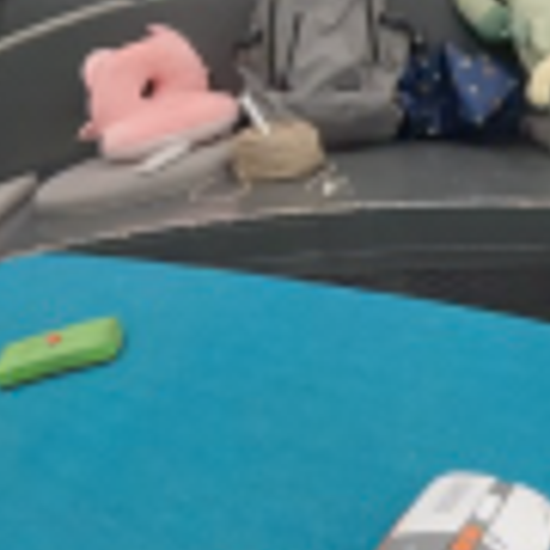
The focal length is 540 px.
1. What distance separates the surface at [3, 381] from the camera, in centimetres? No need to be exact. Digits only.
37
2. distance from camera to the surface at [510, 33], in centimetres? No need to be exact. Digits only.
95
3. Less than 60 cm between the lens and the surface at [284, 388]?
yes
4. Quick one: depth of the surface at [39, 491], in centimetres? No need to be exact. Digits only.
27
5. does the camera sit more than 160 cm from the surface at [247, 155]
no
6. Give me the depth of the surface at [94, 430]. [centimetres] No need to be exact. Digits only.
32
